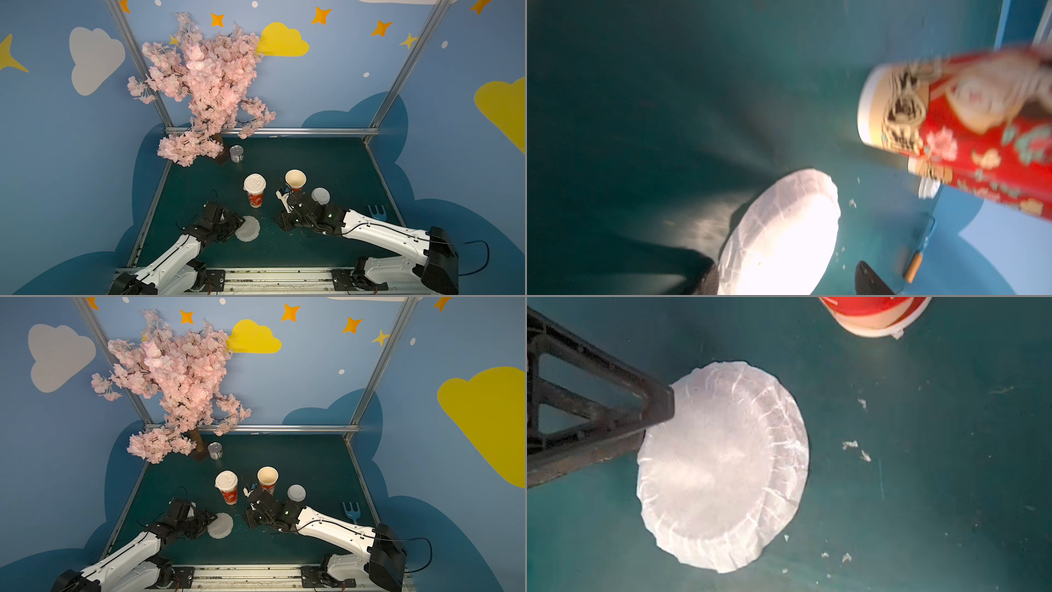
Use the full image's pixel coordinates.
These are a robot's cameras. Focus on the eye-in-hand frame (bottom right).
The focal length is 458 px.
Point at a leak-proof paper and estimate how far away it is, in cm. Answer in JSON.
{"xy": [724, 473], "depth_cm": 26.9}
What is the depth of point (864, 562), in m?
0.23
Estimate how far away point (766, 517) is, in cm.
25.6
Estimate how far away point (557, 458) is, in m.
0.21
